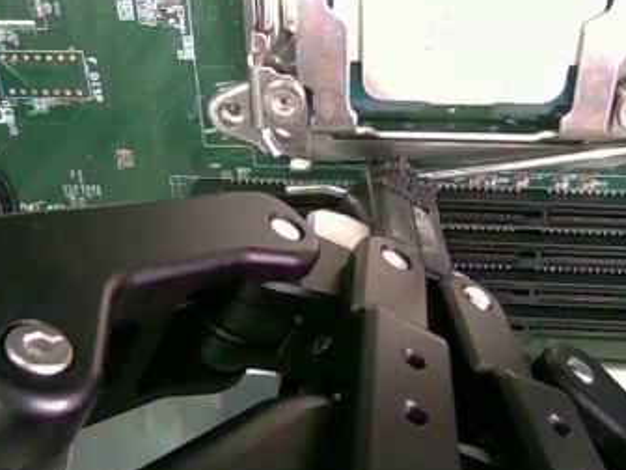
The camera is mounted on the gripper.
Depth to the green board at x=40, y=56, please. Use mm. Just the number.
156
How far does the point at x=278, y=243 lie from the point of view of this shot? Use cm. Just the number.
11.0
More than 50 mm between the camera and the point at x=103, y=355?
yes
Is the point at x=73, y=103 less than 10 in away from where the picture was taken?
yes
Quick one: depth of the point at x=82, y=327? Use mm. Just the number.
78
